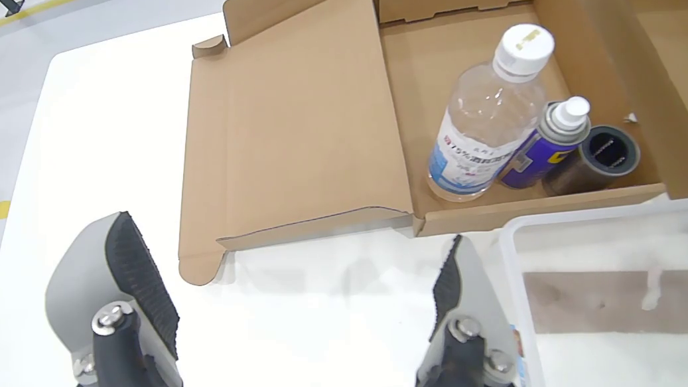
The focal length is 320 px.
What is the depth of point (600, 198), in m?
0.255
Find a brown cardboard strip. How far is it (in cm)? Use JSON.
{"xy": [563, 311], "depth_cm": 29.6}
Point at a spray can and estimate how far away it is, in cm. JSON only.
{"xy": [563, 127], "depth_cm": 24.4}
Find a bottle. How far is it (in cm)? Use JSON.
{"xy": [498, 99], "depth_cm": 21.2}
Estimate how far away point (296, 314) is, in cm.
34.6
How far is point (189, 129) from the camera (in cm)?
43.3
